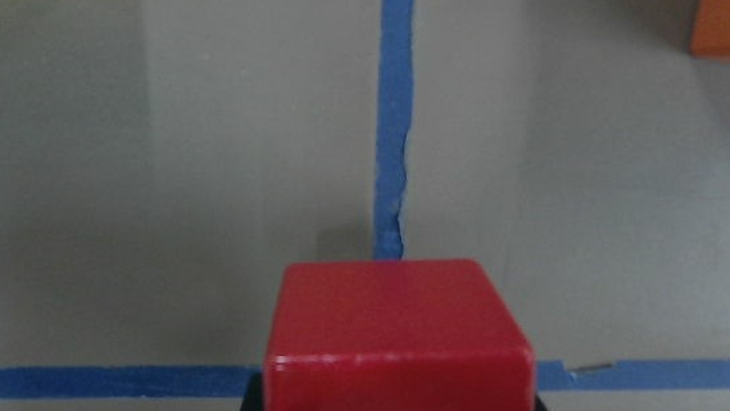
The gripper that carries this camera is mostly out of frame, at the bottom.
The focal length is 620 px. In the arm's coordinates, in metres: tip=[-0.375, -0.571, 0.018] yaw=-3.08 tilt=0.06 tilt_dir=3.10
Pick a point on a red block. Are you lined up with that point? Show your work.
Red block: pixel (400, 375)
Going straight down, the gripper lands at: (384, 405)
Offset right in the image: about -0.001 m
Offset up in the image: about 0.027 m
Image right, in the arm's axes = (cos(yaw), sin(yaw)) = (cos(-3.08), sin(-3.08)) = (-0.998, -0.062)
Image up, in the arm's axes = (-sin(yaw), cos(yaw)) = (0.062, -0.998)
Move = offset right * image right + offset up * image up = -0.001 * (-0.998, -0.062) + 0.027 * (0.062, -0.998) = (0.003, -0.027) m
Target = tip + move = (-0.375, -0.571) + (0.003, -0.027) = (-0.372, -0.598) m
Distance to move = sqrt(0.003^2 + (-0.027)^2) = 0.027 m
Lined up (within 0.02 m)? 0.027 >= 0.02, so no
